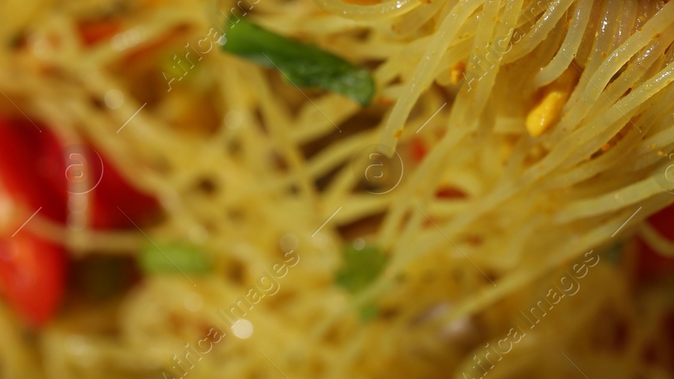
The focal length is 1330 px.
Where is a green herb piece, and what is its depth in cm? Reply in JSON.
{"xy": [299, 61], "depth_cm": 16.1}
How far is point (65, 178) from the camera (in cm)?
20.9
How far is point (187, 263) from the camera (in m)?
0.205
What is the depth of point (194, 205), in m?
0.209
